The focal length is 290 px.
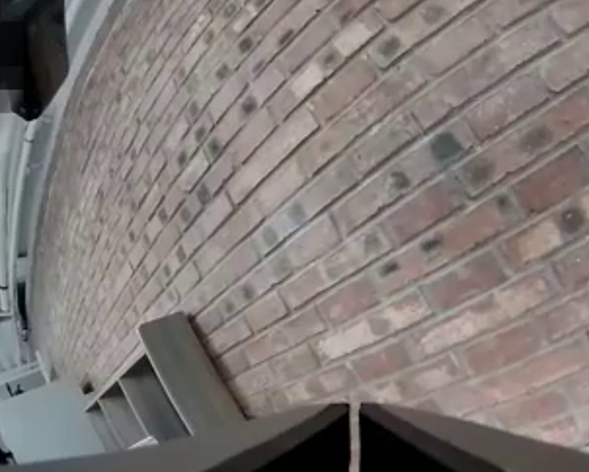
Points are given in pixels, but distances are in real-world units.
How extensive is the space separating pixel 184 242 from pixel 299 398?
44.7cm

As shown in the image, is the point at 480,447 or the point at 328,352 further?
the point at 328,352

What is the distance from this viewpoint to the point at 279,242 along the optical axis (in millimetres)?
544

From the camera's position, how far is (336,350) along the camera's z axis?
495 mm

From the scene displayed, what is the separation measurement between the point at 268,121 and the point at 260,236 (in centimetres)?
21.4

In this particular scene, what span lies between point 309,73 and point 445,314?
453 millimetres

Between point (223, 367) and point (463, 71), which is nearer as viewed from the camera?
point (463, 71)

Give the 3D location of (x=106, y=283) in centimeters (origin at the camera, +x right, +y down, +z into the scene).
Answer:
(-71.9, 16.7, 105.5)

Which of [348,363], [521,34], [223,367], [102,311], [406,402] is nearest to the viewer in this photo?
[521,34]

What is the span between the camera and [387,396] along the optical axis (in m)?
0.444

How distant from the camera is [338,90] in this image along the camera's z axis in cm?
45.3

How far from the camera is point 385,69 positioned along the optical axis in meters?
0.405

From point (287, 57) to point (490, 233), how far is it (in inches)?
17.82

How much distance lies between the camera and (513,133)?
1.022 ft

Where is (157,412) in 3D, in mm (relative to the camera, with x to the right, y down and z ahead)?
(-408, 487, 741)

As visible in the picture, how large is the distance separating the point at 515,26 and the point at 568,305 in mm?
393

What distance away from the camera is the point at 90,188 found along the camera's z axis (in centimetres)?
106.9

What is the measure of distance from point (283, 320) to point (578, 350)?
49.6 centimetres

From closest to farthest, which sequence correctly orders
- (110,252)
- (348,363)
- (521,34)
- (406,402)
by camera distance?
1. (521,34)
2. (406,402)
3. (348,363)
4. (110,252)

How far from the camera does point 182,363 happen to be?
0.637 metres

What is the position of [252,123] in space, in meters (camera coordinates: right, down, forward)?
(-0.083, -0.214, 0.559)

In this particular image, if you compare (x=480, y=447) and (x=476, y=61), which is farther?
(x=476, y=61)

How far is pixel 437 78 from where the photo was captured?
0.363 metres
